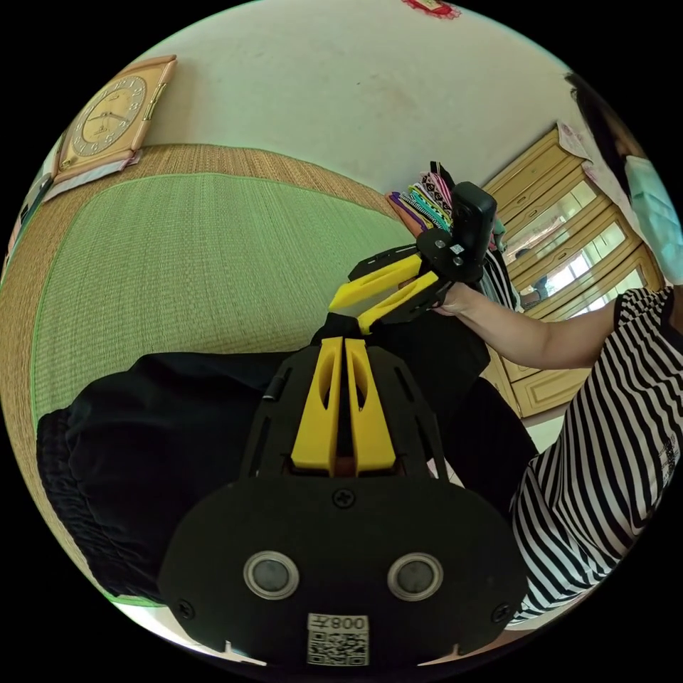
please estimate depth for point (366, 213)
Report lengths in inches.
30.5 in.
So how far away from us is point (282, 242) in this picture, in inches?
16.9 in.
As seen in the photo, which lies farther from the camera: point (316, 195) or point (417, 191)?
Point (417, 191).
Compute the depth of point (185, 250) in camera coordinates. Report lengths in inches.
11.1 in.
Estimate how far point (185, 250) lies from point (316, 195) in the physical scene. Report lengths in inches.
21.6 in.
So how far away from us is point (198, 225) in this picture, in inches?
12.3 in.
